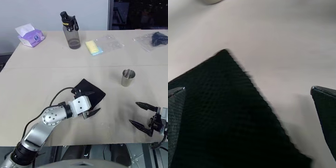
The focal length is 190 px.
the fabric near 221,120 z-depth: 10.8 centimeters
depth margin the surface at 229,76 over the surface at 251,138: 3.1 centimeters
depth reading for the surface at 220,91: 12.2 centimeters
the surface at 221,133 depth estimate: 10.2 centimeters
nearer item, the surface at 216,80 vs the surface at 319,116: The surface at 319,116
